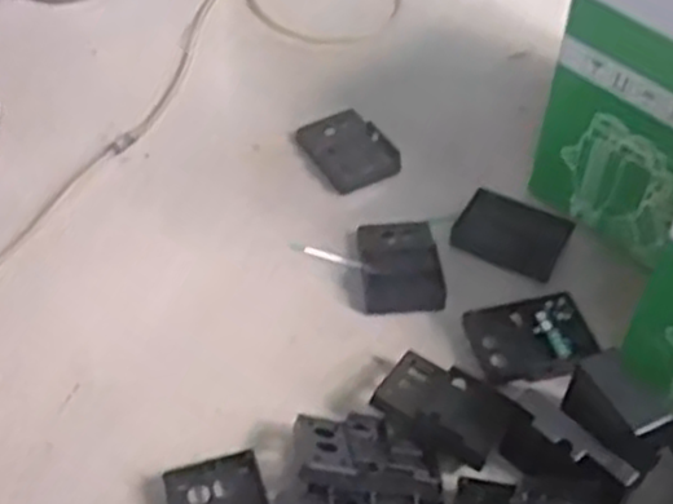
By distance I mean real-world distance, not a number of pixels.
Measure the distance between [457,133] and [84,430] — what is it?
602mm

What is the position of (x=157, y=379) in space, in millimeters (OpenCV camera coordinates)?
(-181, 129, 952)

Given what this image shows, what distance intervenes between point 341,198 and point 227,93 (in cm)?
23.5

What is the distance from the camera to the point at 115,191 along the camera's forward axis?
44.24 inches

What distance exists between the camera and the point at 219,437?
915 mm

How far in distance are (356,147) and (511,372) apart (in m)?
0.354

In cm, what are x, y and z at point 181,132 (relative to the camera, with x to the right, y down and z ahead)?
(-19.6, -15.2, 119.5)

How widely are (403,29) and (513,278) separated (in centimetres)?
46.4

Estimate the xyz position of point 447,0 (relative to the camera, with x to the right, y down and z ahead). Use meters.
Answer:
(0.161, -0.367, 1.365)

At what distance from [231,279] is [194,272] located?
0.042 m

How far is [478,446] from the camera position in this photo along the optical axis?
2.893ft

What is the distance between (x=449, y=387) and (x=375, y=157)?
0.343m

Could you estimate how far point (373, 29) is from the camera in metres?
1.340

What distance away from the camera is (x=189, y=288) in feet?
3.397

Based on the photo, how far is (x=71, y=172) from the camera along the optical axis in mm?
1127

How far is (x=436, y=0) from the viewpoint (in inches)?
53.92

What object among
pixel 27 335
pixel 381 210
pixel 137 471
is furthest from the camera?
pixel 381 210

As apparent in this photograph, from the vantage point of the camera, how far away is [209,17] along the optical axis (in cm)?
135.0

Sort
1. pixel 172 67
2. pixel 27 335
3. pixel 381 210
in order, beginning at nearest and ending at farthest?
pixel 27 335
pixel 381 210
pixel 172 67

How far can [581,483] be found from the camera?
819 millimetres

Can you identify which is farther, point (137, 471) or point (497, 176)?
point (497, 176)

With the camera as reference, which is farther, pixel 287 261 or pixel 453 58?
pixel 453 58
